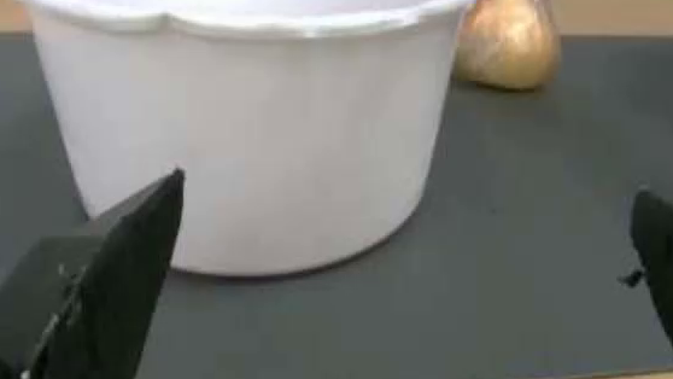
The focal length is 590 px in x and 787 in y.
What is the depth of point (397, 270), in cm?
27.7
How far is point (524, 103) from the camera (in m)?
0.44
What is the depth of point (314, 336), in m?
0.24
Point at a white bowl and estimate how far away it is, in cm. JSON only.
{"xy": [247, 79], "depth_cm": 21.4}
